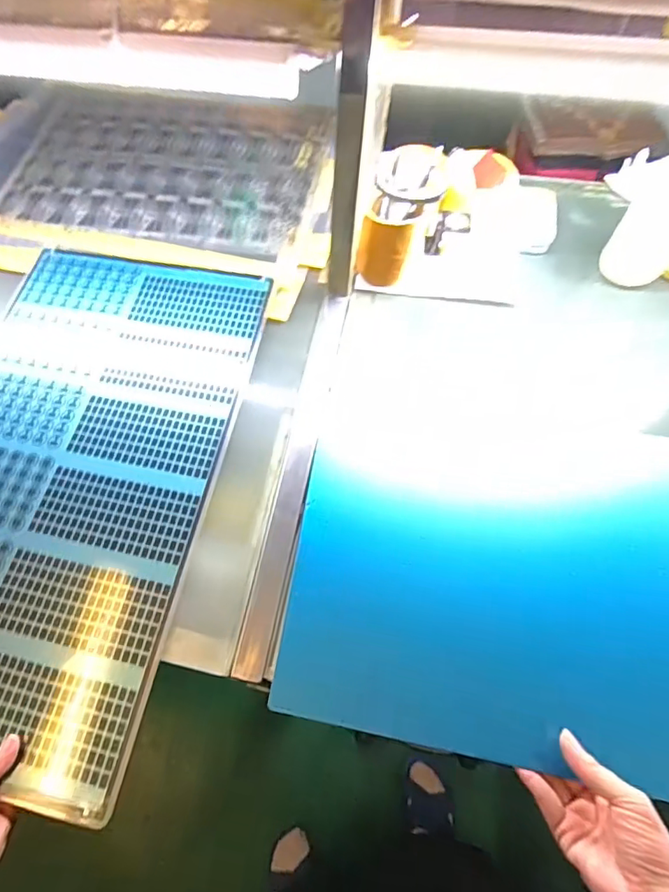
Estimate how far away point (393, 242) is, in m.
0.636
